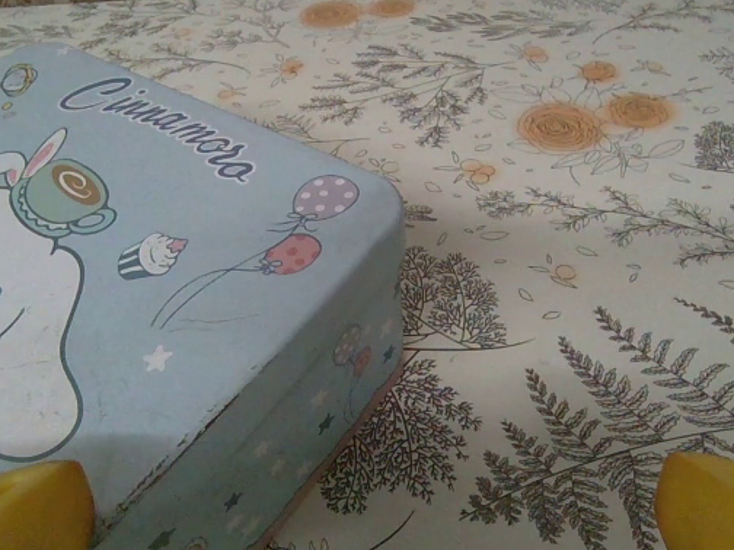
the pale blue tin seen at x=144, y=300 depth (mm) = 127
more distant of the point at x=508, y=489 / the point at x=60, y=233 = point at x=508, y=489
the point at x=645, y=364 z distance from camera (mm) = 190
